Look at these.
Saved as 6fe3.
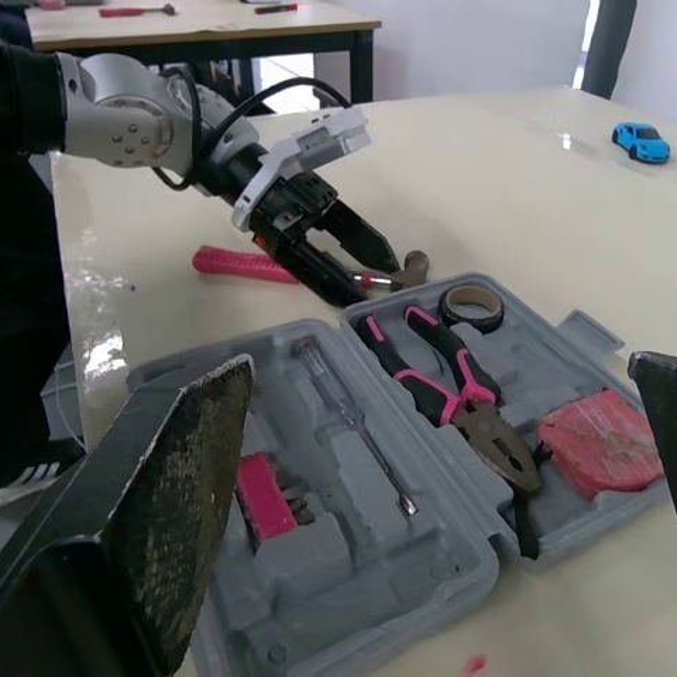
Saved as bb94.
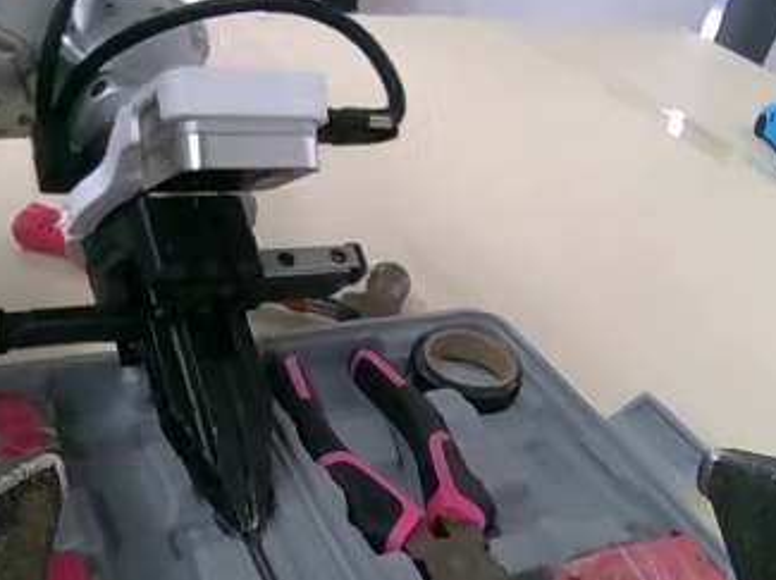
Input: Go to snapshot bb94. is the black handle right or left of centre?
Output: Left.
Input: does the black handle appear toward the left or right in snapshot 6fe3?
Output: Right.
